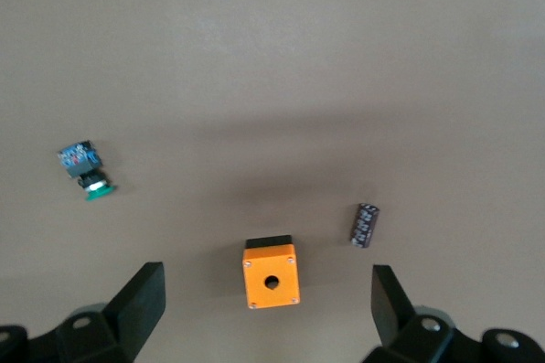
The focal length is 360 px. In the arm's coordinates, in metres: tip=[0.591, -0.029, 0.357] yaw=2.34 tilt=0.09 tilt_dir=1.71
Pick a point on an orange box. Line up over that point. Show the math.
Orange box: pixel (269, 262)
Going straight down, the gripper lands at: (267, 144)
Offset right in the picture ~ -0.002 m
Offset up in the picture ~ -0.158 m
Picture right, in the arm's axes = (cos(yaw), sin(yaw)) = (cos(2.34), sin(2.34)) = (-0.696, 0.718)
Picture up, in the arm's axes = (-sin(yaw), cos(yaw)) = (-0.718, -0.696)
Move = offset right * picture right + offset up * picture up = -0.002 * (-0.696, 0.718) + (-0.158) * (-0.718, -0.696) = (0.115, 0.109) m
New position = tip + move = (0.591, -0.029) + (0.115, 0.109) = (0.706, 0.080) m
Length of the move = sqrt(0.115**2 + 0.109**2) = 0.158 m
Lined up already (within 0.02 m)? 0.158 >= 0.02, so no
